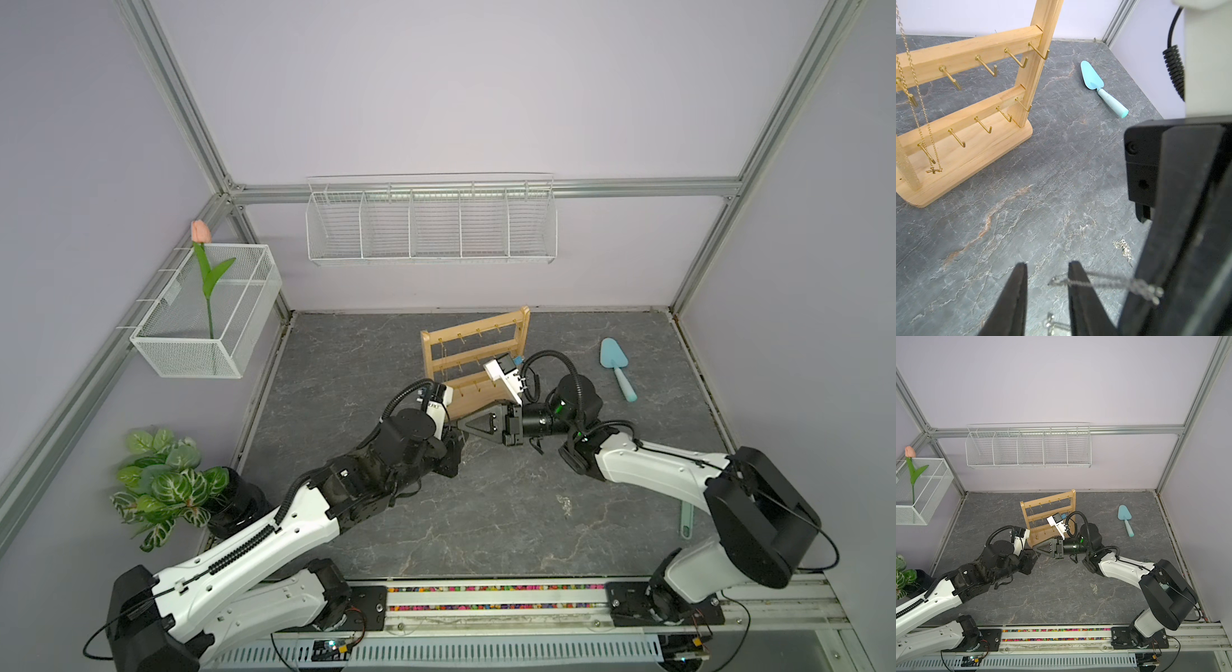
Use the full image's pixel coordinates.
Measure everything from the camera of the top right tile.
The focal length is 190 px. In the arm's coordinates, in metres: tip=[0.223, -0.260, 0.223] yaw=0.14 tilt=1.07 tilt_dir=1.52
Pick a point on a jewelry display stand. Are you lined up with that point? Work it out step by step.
Jewelry display stand: pixel (959, 163)
Where the gripper would land if it went straight down: (994, 286)
Error right in the image ~ -0.081 m
Error up in the image ~ 0.163 m
Image right, in the arm's axes = (cos(yaw), sin(yaw)) = (cos(0.14), sin(0.14)) = (0.990, 0.140)
Image up, in the arm's axes = (-sin(yaw), cos(yaw)) = (-0.140, 0.990)
Move = error right * image right + error up * image up = -0.081 * (0.990, 0.140) + 0.163 * (-0.140, 0.990) = (-0.103, 0.150) m
New position = tip + move = (0.223, -0.260) + (-0.103, 0.150) = (0.120, -0.110) m
Distance to move = sqrt((-0.103)**2 + 0.150**2) = 0.182 m
Lined up (within 0.02 m)? 0.182 >= 0.02, so no
